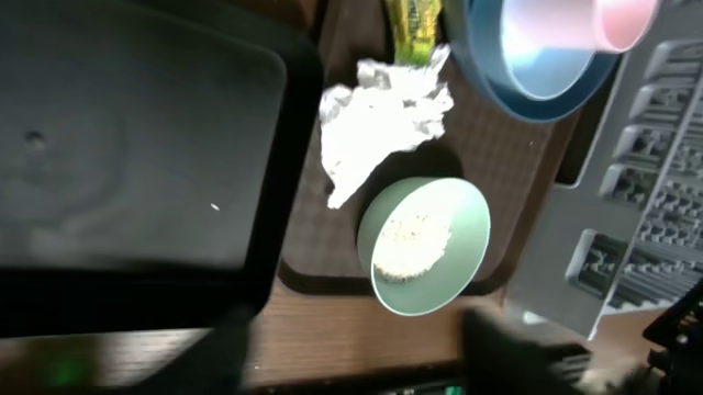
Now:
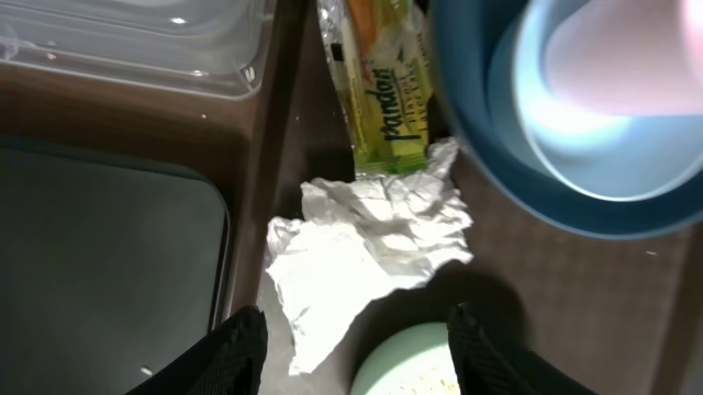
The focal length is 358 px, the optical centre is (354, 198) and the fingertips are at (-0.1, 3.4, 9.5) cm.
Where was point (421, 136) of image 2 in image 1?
[430, 39]
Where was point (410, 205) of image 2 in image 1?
[420, 90]
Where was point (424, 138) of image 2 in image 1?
[432, 41]
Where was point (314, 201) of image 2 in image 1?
[365, 77]
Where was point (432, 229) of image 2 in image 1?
[430, 108]
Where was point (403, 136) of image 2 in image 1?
[419, 37]
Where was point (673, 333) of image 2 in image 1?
[532, 194]
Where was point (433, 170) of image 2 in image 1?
[433, 67]
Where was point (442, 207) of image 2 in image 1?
[437, 93]
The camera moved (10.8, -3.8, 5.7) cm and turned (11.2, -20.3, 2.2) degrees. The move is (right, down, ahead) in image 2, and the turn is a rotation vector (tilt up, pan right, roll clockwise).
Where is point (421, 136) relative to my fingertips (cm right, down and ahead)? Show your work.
Same point in image 1: (430, 39)
Lens distortion: small
With the camera's turn undone = (430, 39) rotated by (-11.2, 20.3, -2.2) degrees = (563, 96)
Disparity in x = 563 - 421 = 142 px
Pixels from centre = 563 - 354 = 209 px
Depth = (focal length * move right - pixels from centre * move ahead) / disparity = (358 * 10.8 - 209 * 5.7) / 142 = (3866.4 - 1191.3) / 142 = 2675.1 / 142 = 18.8 cm
Right of the camera = (x - centre x) * depth / focal length = (421 - 354) * 18.8 / 358 = 3.5 cm
Down from the camera = (y - centre y) * depth / focal length = (136 - 198) * 18.8 / 358 = -3.3 cm
Offset = (right, down, depth) - fingertips = (3.5, -3.3, 18.8) - (-0.1, 3.4, 9.5) = (3.6, -6.7, 9.3) cm
Is that point where the fingertips would close? no
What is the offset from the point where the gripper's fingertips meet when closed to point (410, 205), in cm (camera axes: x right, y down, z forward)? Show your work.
Same point in image 1: (420, 90)
Lens distortion: small
With the camera's turn undone = (420, 90) rotated by (-11.2, 20.3, -2.2) degrees = (557, 149)
Disparity in x = 557 - 410 = 147 px
Pixels from centre = 557 - 354 = 203 px
Depth = (focal length * move right - pixels from centre * move ahead) / disparity = (358 * 10.8 - 203 * 5.7) / 147 = (3866.4 - 1157.1) / 147 = 2709.3 / 147 = 18.4 cm
Right of the camera = (x - centre x) * depth / focal length = (410 - 354) * 18.4 / 358 = 2.9 cm
Down from the camera = (y - centre y) * depth / focal length = (205 - 198) * 18.4 / 358 = 0.4 cm
Offset = (right, down, depth) - fingertips = (2.9, 0.4, 18.4) - (-0.1, 3.4, 9.5) = (3.0, -3.0, 8.9) cm
Is that point where the fingertips would close? no
